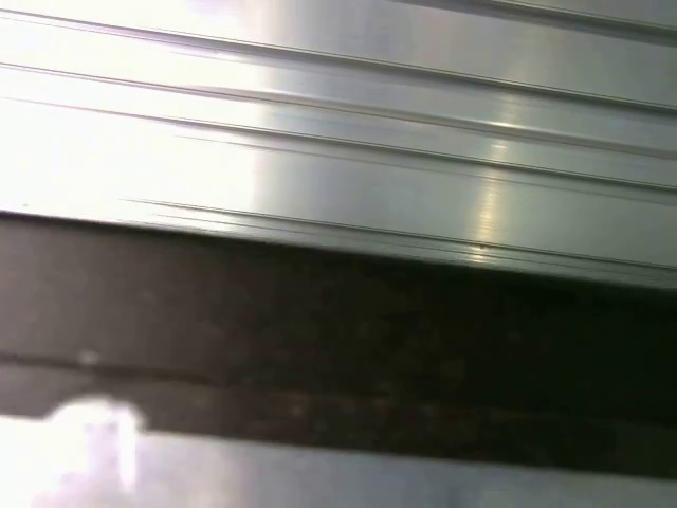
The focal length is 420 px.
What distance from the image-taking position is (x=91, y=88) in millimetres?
196

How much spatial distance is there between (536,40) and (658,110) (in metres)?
0.072

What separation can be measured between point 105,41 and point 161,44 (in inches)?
1.02

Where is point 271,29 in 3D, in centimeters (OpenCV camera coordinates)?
(-3.1, -11.1, 20.0)

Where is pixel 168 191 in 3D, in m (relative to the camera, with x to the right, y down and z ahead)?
(-0.081, -0.033, 0.200)

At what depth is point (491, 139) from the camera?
0.208 meters

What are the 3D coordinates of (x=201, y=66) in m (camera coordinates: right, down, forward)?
(-0.065, -0.093, 0.198)

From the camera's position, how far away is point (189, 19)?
0.197m

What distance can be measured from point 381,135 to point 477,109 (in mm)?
50

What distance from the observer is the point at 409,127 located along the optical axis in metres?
0.206

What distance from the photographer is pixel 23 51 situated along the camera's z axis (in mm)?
193

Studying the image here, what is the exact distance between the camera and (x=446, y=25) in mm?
205

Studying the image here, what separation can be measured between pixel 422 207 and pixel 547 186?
0.065 meters

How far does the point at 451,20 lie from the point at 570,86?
0.069 m

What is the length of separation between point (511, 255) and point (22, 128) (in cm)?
24.4

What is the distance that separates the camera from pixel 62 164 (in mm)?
197

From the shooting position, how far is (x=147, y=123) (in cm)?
19.8

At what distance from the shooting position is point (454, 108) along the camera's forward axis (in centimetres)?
20.6
